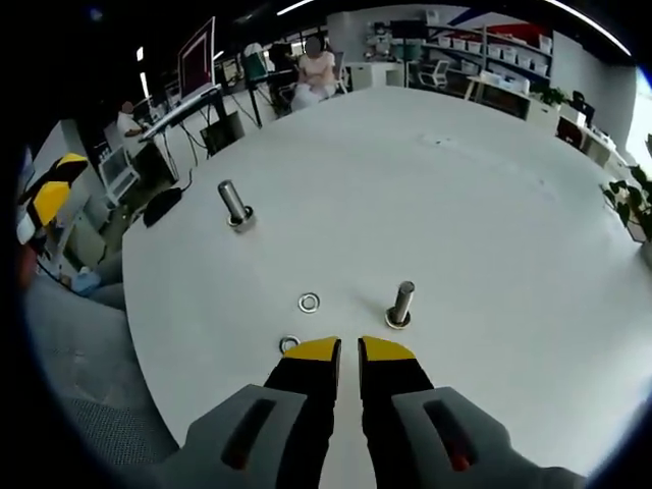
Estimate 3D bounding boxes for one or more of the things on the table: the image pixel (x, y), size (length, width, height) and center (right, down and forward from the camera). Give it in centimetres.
1. silver metal bolt: [397, 316]; [1.8, 1.1, 6.1]; [5.0, 4.4, 13.4] cm

